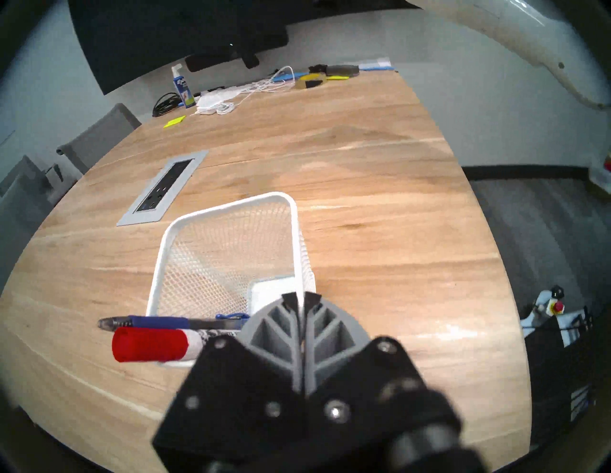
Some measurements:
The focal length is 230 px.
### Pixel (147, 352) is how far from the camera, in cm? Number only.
9.6

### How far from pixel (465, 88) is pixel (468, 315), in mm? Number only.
1290

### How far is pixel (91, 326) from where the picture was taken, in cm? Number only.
25.8

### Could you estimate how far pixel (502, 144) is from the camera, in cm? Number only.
116.1

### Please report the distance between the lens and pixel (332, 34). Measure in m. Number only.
0.894

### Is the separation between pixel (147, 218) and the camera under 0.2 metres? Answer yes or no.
No

